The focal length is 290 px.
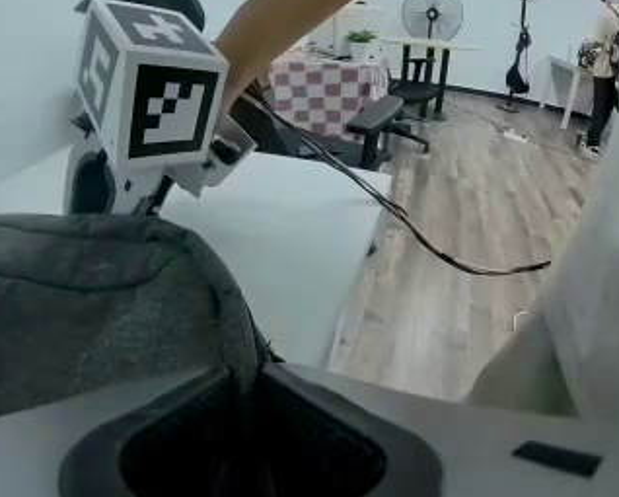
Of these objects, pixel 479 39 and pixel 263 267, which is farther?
pixel 479 39

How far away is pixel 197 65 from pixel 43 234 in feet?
0.505

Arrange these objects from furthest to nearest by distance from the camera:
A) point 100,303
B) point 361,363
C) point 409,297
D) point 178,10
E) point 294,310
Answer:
point 409,297 → point 361,363 → point 178,10 → point 294,310 → point 100,303

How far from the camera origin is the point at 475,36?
9.034 feet

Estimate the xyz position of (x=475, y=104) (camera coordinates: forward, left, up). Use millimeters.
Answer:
(2886, -1863, 1492)

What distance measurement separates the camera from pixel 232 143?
24.1 centimetres

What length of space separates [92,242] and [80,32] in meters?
0.792

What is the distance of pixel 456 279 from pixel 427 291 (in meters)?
0.152

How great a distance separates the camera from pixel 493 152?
80.43 inches

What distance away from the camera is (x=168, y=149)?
146mm

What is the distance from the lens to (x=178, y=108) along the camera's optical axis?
0.134 metres

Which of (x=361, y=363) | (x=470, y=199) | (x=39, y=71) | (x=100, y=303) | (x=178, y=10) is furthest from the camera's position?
(x=470, y=199)

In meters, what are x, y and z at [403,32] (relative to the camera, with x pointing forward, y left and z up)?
(2.900, -1.198, 2.420)

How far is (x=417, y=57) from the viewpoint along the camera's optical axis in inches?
89.61

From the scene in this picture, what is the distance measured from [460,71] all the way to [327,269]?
3.921 m

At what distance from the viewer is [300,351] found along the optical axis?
0.582 feet

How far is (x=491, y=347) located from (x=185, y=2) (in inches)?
49.84

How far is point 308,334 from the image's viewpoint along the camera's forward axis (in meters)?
0.187

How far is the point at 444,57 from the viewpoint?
2.226 m

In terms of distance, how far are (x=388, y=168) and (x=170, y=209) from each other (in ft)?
5.656

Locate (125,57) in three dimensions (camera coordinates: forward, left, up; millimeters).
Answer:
(95, 76, 83)

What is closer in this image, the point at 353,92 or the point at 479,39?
the point at 353,92
